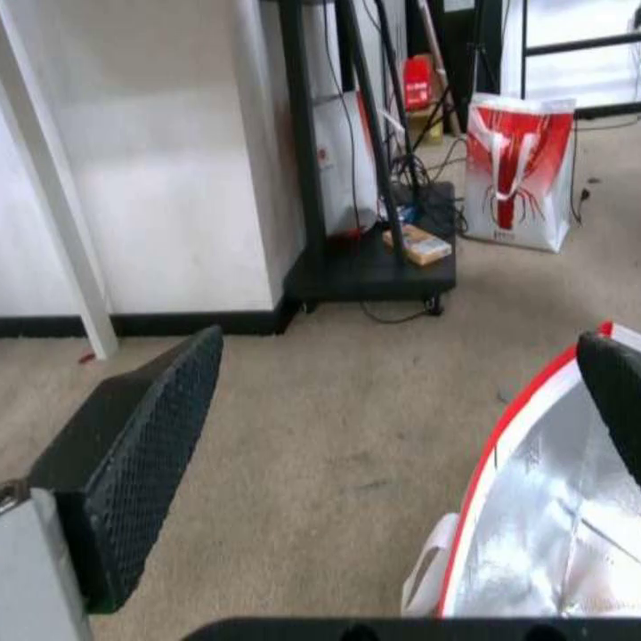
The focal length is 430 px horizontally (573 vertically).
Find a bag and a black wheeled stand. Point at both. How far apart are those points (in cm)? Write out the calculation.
Bag: pixel (518, 145), depth ≈ 117.0 cm
Black wheeled stand: pixel (334, 270), depth ≈ 109.5 cm
Difference across the image ≈ 56.1 cm
Depth difference = 117.0 - 109.5 = 7.5 cm
Distance = √(difference across the image² + depth difference²) = √(56.1² + 7.5²) = 56.6 cm
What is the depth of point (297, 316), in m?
1.097
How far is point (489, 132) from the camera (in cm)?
122.3
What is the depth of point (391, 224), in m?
1.035
